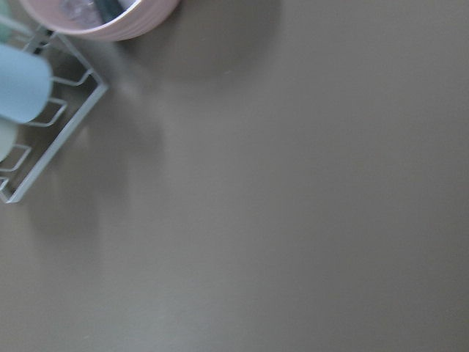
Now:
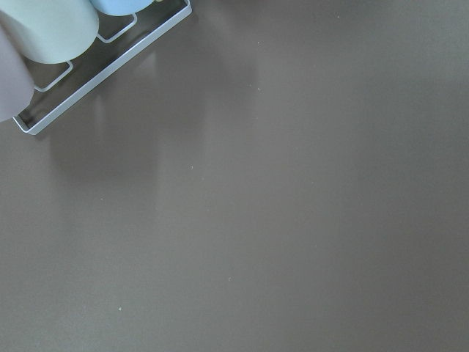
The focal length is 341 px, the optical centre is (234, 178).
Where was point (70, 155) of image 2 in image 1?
[41, 217]
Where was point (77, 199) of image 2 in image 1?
[49, 251]
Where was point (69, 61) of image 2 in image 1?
[29, 143]
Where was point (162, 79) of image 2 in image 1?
[93, 149]
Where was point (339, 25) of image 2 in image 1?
[231, 77]
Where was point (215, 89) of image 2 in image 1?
[133, 153]
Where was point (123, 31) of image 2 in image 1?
[58, 113]
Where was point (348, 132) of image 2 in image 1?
[246, 182]
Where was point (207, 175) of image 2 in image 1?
[134, 229]
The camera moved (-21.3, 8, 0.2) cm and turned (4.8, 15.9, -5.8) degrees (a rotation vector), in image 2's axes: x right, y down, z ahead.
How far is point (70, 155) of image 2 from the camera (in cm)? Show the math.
In image 1: (41, 217)
Lens distortion: small
With the camera's turn undone = (41, 217) rotated by (-4.8, -15.9, 5.8) degrees = (-122, 229)
Disparity in x = -122 − 70 = -192 px
Pixels from centre = -122 − 234 = -356 px
Depth = (focal length × move right − pixels from centre × move ahead) ÷ disparity = (341 × (-21.3) − (-356) × 0.2) ÷ (-192) = (-7263.3 − (-71.2)) ÷ (-192) = -7192.1 ÷ (-192) = 37.5 cm
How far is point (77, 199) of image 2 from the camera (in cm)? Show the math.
In image 1: (49, 251)
Lens distortion: small
With the camera's turn undone = (49, 251) rotated by (-4.8, -15.9, 5.8) degrees = (-117, 273)
Disparity in x = -117 − 77 = -194 px
Pixels from centre = -117 − 234 = -351 px
Depth = (focal length × move right − pixels from centre × move ahead) ÷ disparity = (341 × (-21.3) − (-351) × 0.2) ÷ (-194) = (-7263.3 − (-70.2)) ÷ (-194) = -7193.1 ÷ (-194) = 37.1 cm
